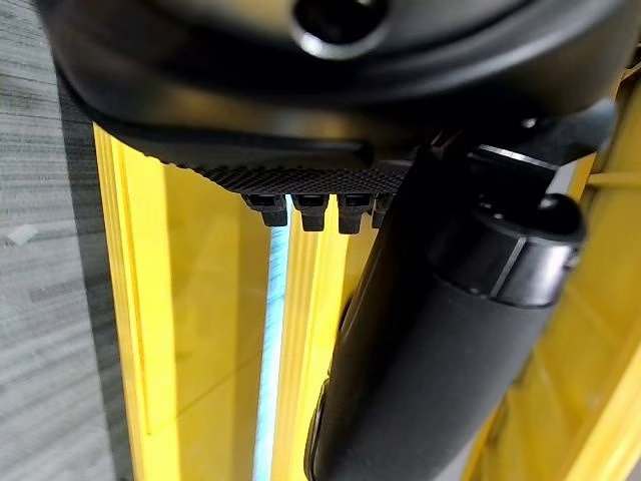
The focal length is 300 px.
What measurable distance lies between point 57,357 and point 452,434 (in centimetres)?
81.1

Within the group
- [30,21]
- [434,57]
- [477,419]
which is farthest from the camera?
[30,21]

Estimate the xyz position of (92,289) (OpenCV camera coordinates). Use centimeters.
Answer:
(-50.4, 6.7, 64.5)

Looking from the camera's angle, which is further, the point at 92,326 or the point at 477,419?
the point at 92,326

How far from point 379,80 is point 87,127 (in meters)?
0.781

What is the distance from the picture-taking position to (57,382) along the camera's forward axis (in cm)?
62.4

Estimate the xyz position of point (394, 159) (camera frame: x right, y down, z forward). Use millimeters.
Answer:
(13, -21, 66)

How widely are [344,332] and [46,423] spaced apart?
0.851 metres

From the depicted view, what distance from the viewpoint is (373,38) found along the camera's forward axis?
0.047 m

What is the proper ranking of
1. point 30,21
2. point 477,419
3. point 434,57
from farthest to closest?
point 30,21
point 477,419
point 434,57

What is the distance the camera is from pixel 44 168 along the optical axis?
0.571 metres

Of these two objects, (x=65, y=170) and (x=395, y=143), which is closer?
(x=395, y=143)

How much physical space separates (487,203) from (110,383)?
899 millimetres

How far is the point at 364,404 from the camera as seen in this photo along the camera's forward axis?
0.258ft

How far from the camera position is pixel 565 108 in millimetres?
53

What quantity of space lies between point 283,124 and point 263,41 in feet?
0.048

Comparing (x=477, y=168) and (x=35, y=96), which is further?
(x=35, y=96)

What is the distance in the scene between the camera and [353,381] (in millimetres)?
80

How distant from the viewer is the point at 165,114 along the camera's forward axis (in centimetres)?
5.8

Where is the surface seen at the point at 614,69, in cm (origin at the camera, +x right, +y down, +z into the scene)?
(4.7, -3.1, 5.0)

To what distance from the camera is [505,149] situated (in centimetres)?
5.6

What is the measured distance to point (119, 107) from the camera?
58mm

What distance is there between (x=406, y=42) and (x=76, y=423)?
0.932 metres
